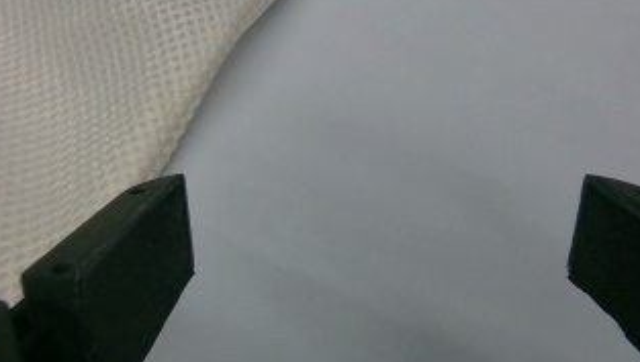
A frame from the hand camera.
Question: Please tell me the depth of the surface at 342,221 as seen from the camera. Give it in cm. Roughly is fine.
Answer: About 14 cm from the camera.

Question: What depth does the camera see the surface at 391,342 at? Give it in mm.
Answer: Its depth is about 121 mm.

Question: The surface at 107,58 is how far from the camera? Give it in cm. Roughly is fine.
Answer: The camera is 16 cm from the surface at 107,58.

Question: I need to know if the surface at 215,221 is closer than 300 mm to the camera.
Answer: yes

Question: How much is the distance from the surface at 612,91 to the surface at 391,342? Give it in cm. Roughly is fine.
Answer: Around 16 cm, point to point.

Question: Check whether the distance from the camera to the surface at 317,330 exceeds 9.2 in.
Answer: no

